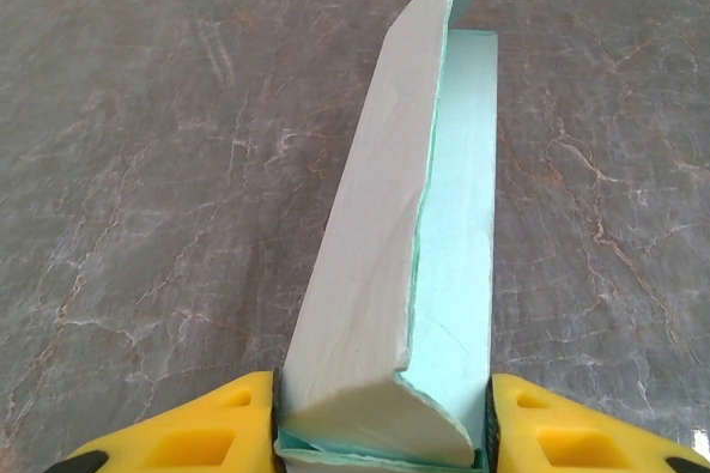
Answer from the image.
What move in the plane perpendicular to the gripper's axis makes the tool tip face the pale mint-blue thin-card paper box at (x=387, y=376) head-on, in mm? Answer: 0 right, 27 up
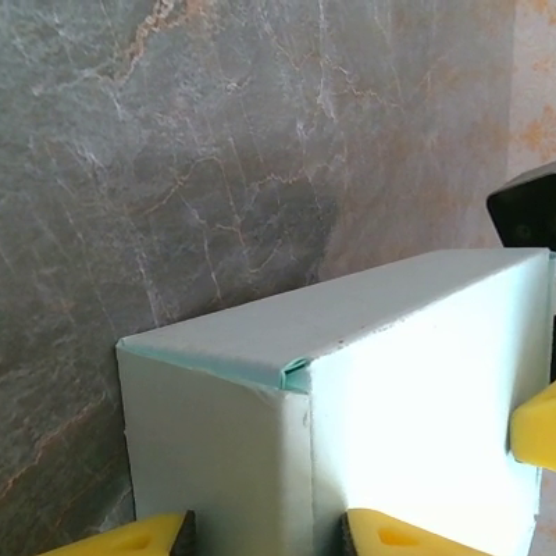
What move in the plane perpendicular to the gripper's axis makes the tool tip face the paper box at (x=362, y=389) head-on, in mm? Answer: 17 right, 25 up
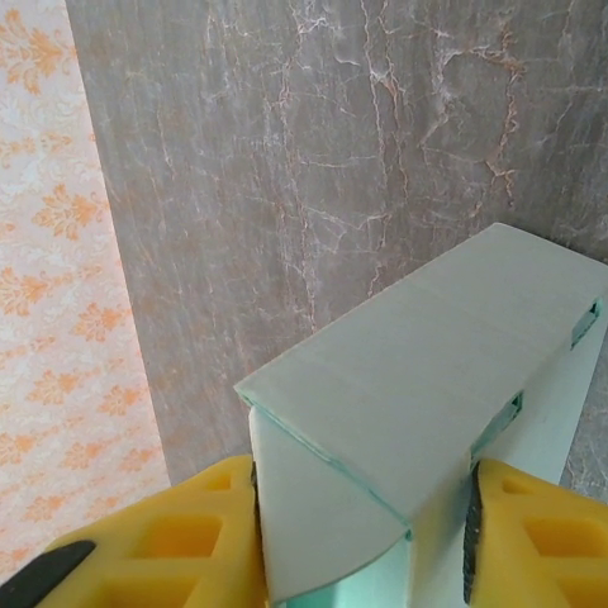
What move in the plane perpendicular to the gripper's axis makes the tool tip face the paper box at (x=374, y=418) head-on, in mm? Answer: 0 left, 17 up
